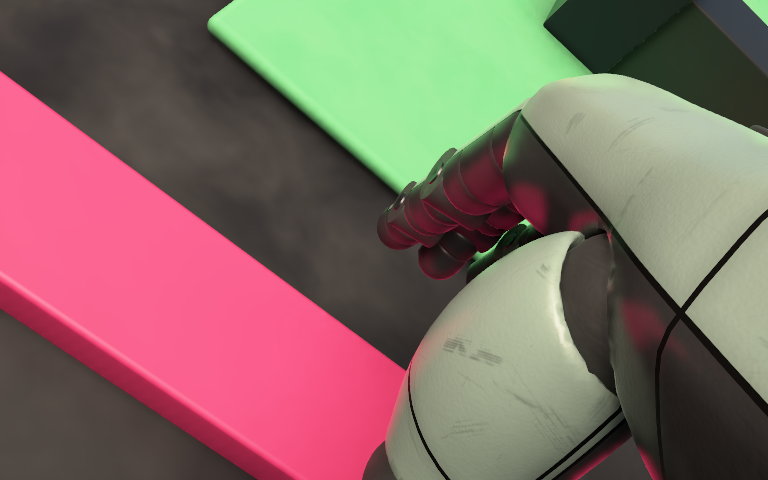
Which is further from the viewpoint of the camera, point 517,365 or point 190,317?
point 190,317

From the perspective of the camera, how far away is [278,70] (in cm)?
29.4

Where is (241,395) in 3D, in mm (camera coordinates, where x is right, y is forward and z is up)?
(-42, 208, -46)

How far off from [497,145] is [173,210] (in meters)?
0.119

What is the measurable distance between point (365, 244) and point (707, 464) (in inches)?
8.94

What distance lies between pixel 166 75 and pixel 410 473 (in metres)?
0.214

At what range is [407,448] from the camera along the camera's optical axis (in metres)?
0.103

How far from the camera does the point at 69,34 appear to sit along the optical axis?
10.12 inches

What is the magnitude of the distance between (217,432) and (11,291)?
68 mm

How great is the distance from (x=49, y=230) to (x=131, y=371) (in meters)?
0.046

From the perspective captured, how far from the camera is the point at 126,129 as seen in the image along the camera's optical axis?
9.89 inches

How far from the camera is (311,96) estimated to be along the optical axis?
297 mm

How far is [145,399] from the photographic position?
205mm

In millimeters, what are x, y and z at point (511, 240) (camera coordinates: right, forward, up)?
(38, 213, 0)

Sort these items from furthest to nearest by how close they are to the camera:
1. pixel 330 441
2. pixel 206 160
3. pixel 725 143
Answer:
pixel 206 160
pixel 330 441
pixel 725 143

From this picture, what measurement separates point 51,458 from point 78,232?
63 millimetres

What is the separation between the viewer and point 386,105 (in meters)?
0.321

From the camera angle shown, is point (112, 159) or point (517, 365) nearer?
point (517, 365)

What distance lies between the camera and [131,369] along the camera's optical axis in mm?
196

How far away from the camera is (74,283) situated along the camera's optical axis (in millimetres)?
197

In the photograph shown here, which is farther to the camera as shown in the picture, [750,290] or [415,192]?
[415,192]

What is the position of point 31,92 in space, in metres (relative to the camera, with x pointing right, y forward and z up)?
(-0.118, 0.238, 0.050)

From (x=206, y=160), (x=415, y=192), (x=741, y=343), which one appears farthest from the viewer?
(x=206, y=160)
